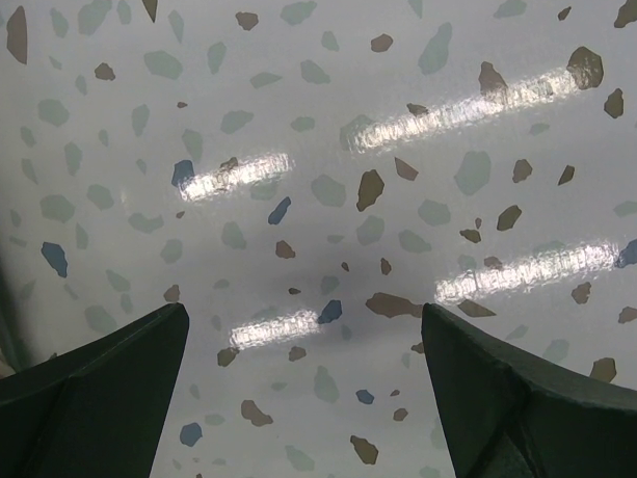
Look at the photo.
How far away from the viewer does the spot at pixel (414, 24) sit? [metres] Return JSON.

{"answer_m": 0.187}

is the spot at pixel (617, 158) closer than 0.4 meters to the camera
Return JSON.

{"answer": true}

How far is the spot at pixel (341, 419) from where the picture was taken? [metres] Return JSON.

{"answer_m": 0.215}

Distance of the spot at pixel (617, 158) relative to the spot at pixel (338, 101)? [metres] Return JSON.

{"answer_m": 0.132}

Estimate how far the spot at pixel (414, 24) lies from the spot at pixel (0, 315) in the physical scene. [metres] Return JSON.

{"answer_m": 0.258}

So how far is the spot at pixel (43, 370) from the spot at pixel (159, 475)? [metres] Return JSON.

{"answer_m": 0.187}

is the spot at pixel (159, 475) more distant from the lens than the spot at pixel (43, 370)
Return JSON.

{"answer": true}

